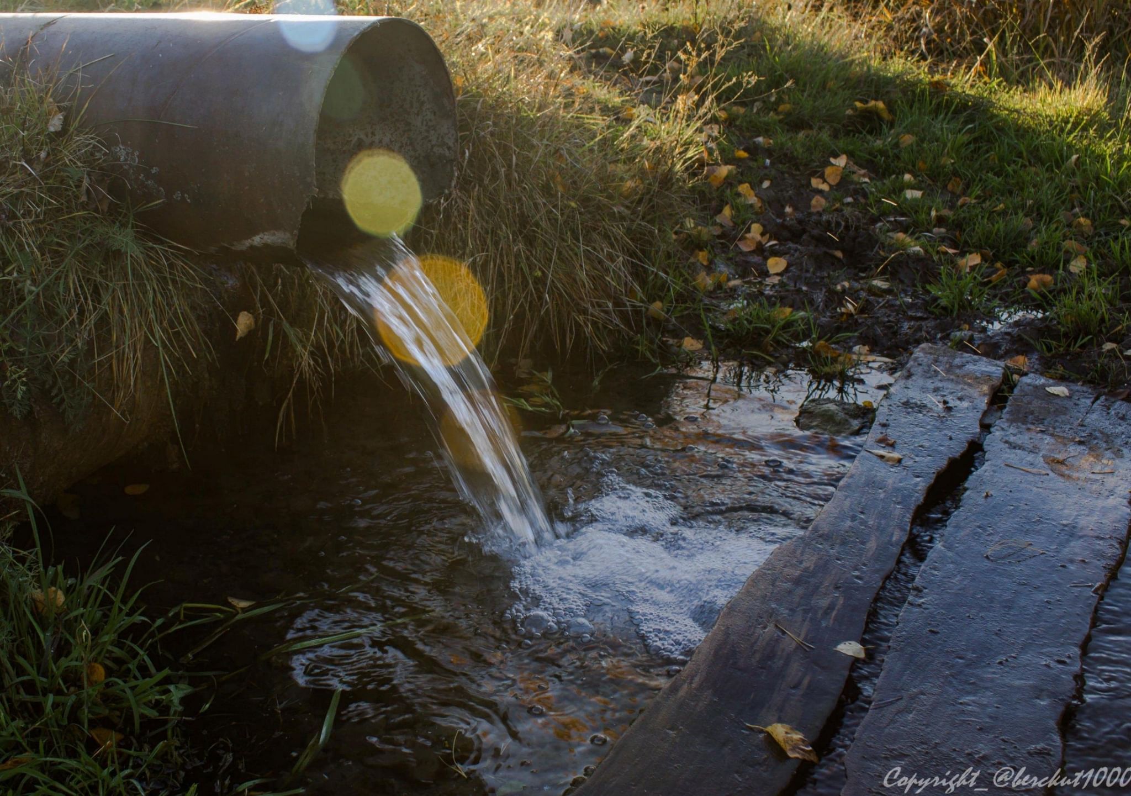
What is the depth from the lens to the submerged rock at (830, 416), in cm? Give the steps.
Opposite edges: (799, 410), (872, 422)
Real size parallel to the image plane ≈ 25.4 cm
Size in the image = √((872 − 799)² + (422 − 410)²) = 74 px
Focal length ≈ 890 px
Distance = focal length × real size / size in the image = 890 × 25.4 / 74 = 305.5 cm
